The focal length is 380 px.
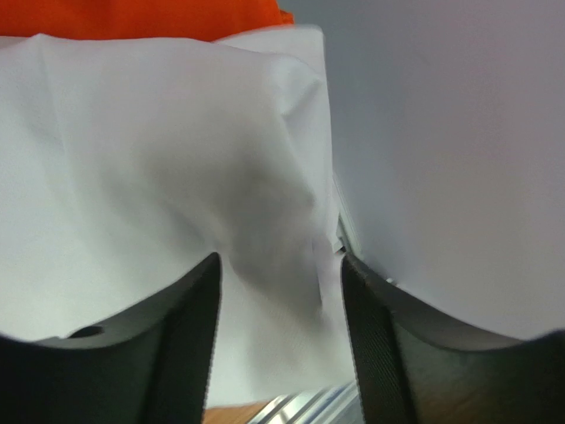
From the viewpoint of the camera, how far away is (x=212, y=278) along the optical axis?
0.403 feet

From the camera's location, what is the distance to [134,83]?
157mm

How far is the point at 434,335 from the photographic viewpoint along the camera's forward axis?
0.07 meters

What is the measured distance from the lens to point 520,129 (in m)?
0.23

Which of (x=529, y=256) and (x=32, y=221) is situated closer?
(x=32, y=221)

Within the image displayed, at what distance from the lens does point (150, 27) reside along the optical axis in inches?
7.45

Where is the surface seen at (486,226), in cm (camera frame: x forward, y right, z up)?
(28.6, 15.5, -1.1)

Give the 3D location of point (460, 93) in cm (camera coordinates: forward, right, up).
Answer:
(24.1, 11.4, 7.6)

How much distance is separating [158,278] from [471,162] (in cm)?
21.9

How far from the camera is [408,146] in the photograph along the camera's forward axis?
0.29m

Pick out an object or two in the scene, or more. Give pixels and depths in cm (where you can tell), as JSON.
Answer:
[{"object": "orange shirt", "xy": [90, 16]}, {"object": "white shirt", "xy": [90, 176], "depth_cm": 16.6}]

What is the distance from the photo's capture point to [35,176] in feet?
0.53

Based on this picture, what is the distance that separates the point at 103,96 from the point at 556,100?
0.755 ft

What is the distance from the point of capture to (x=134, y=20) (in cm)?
18.6

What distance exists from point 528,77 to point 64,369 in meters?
0.25

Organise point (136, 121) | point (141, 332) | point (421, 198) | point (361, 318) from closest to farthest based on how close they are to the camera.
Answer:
point (141, 332) → point (361, 318) → point (136, 121) → point (421, 198)

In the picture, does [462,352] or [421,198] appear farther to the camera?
[421,198]

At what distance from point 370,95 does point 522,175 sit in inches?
4.73
